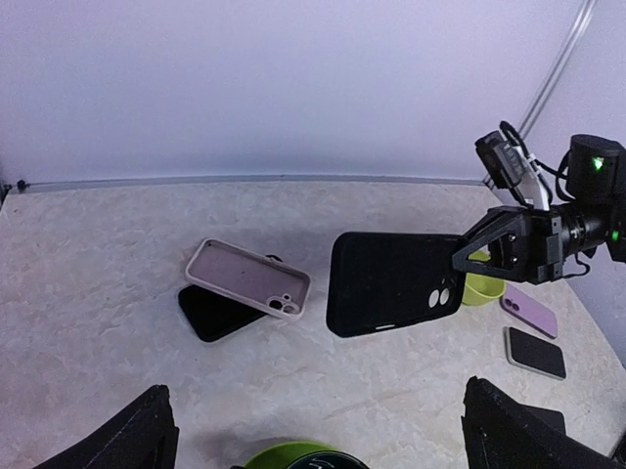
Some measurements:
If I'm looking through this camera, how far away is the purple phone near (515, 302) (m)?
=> Its depth is about 0.56 m.
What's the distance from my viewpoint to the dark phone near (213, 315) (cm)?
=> The depth is 38 cm.
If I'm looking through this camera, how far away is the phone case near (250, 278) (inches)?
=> I'd say 17 in.
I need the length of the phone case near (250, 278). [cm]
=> 15 cm end to end.
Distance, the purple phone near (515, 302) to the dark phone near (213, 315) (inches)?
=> They're about 20 in apart.
